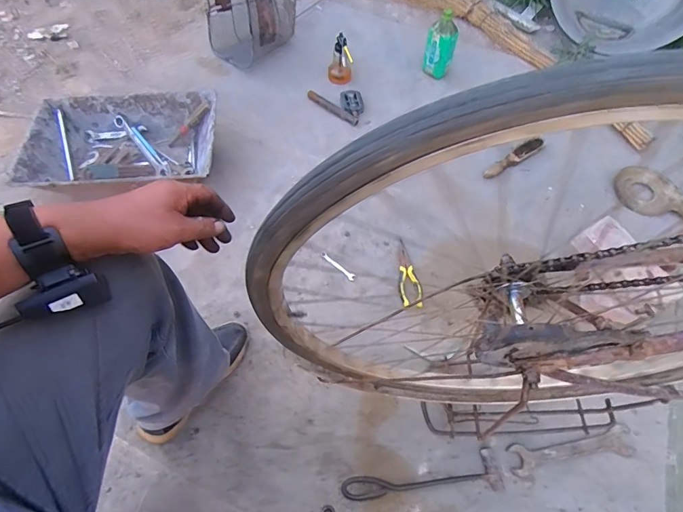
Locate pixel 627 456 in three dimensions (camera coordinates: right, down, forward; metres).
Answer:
(0.572, 0.401, 0.790)

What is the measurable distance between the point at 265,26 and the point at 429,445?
1.25 meters

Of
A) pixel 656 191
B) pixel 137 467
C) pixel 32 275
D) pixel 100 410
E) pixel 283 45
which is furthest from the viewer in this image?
pixel 283 45

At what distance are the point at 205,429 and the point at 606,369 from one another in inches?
28.62

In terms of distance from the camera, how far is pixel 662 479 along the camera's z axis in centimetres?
77.4

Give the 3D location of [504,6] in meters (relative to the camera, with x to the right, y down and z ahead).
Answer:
(0.613, -0.940, 1.491)

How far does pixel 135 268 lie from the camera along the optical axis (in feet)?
1.48

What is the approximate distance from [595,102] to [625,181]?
1.11 metres

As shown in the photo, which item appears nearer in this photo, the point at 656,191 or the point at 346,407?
the point at 346,407

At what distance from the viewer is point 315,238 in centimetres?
100.9

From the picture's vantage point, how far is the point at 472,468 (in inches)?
30.00

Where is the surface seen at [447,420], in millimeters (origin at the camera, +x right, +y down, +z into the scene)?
(214, 329, 797)

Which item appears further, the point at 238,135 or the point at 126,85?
the point at 126,85

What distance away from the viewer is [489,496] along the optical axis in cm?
73.6

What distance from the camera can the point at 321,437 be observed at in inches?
31.18

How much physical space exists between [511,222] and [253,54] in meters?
0.95

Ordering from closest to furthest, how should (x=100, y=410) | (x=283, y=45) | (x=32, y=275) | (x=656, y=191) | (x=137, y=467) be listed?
1. (x=32, y=275)
2. (x=100, y=410)
3. (x=137, y=467)
4. (x=656, y=191)
5. (x=283, y=45)

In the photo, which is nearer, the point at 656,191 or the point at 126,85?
the point at 656,191

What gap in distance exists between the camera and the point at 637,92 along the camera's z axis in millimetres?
224

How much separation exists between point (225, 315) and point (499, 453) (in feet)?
2.12

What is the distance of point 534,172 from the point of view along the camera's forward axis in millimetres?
1139

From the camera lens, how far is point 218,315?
36.33 inches

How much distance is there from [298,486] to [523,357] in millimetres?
518
